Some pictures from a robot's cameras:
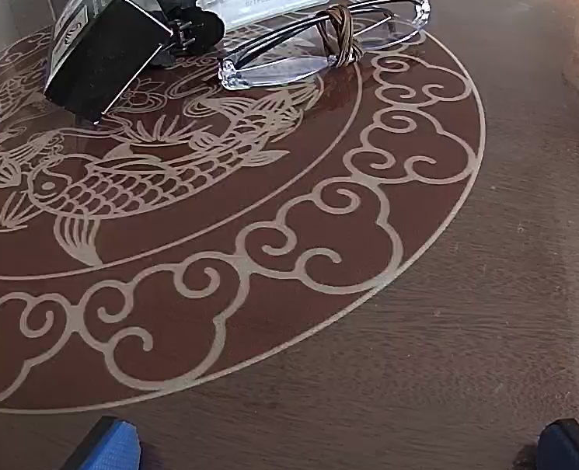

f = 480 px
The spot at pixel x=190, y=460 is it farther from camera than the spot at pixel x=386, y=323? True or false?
False
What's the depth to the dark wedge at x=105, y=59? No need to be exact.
Its depth is about 20 centimeters.
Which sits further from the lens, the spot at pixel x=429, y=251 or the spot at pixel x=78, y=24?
The spot at pixel x=78, y=24 is more distant.
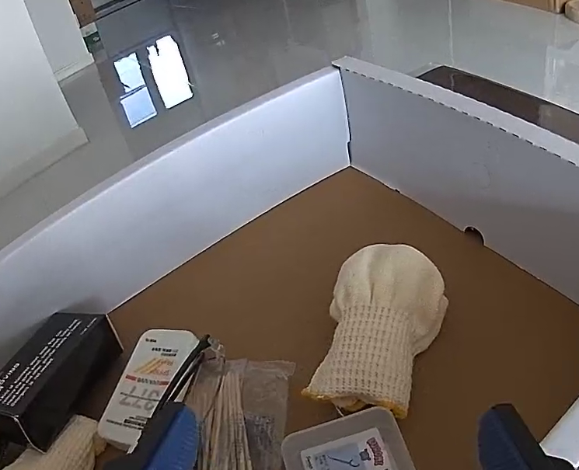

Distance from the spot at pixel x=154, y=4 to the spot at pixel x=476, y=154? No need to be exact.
Approximately 499 centimeters.
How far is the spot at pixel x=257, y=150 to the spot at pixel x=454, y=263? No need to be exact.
Just about 17 centimeters.
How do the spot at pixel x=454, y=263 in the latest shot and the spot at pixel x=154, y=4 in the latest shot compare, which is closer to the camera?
The spot at pixel x=454, y=263 in the latest shot, it seems.
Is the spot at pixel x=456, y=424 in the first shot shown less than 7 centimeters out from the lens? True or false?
False
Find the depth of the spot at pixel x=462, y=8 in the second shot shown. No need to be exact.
Approximately 244 centimeters.
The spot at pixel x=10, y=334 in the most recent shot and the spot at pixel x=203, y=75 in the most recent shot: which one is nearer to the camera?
Pretty sure it's the spot at pixel x=10, y=334 in the most recent shot.
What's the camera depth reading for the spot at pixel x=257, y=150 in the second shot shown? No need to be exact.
The depth is 37 centimeters.
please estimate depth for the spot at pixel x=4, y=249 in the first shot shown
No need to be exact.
I'd estimate 17 centimeters.
